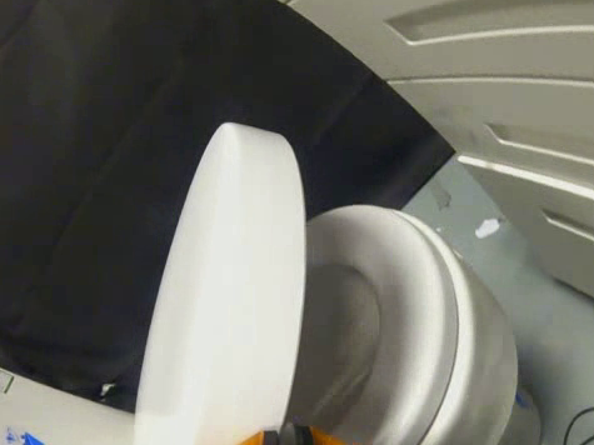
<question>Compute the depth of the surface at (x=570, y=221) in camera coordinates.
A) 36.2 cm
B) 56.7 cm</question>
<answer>A) 36.2 cm</answer>
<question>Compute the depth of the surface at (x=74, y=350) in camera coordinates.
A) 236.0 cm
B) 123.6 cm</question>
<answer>B) 123.6 cm</answer>
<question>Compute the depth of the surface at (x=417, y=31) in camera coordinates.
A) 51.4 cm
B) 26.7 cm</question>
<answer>B) 26.7 cm</answer>
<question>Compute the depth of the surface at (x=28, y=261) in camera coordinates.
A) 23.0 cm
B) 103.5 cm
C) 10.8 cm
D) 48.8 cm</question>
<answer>B) 103.5 cm</answer>
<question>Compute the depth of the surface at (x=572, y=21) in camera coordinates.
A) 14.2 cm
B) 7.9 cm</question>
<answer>A) 14.2 cm</answer>
